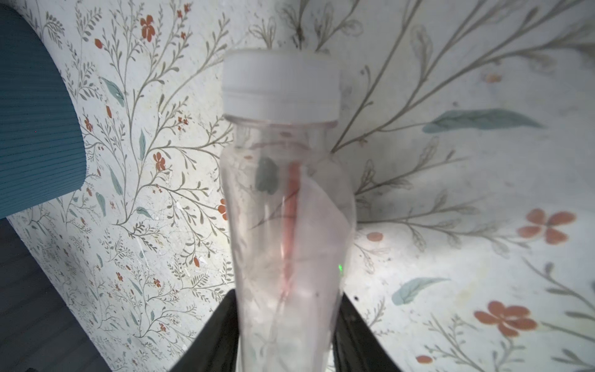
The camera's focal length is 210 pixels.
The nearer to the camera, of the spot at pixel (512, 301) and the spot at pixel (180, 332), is the spot at pixel (512, 301).
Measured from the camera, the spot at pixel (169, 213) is 19.5 cm away.
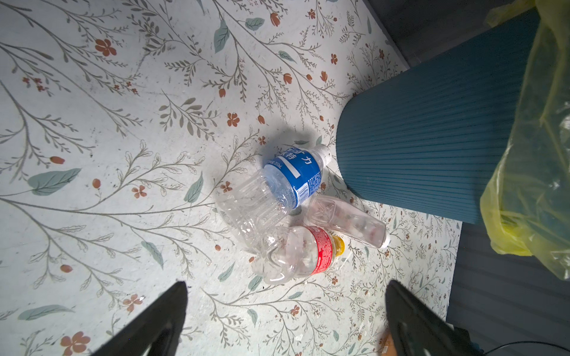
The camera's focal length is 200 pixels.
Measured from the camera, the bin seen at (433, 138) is 22.0 cm away.
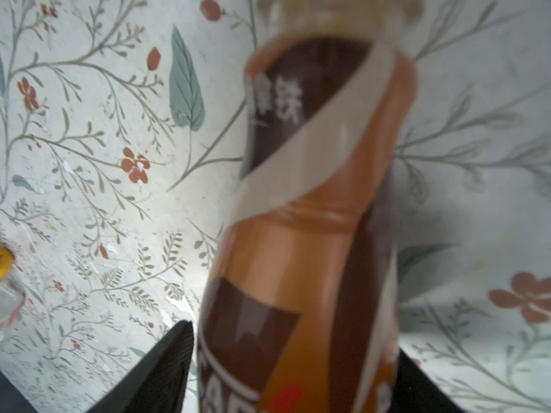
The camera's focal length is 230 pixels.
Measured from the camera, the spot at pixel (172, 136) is 10.0 cm away.
